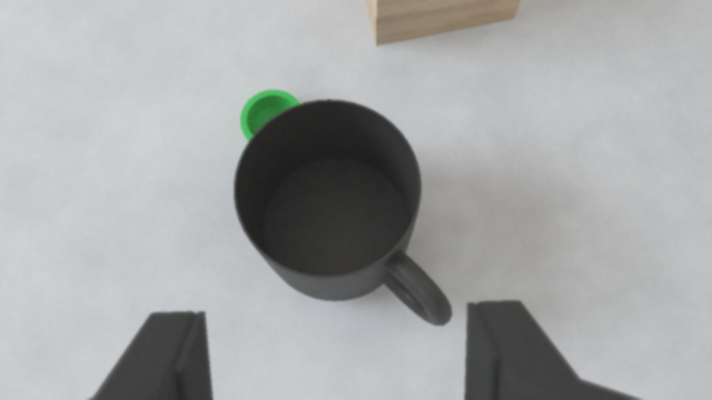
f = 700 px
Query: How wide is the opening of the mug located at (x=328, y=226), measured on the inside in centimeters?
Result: 7.2
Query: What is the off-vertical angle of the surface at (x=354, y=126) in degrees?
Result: 1
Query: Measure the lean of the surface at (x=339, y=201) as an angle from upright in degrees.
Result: 90
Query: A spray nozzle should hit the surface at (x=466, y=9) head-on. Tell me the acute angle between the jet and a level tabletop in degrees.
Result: 0
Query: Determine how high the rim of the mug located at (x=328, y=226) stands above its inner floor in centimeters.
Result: 6.5
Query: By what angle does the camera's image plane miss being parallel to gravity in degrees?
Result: 74
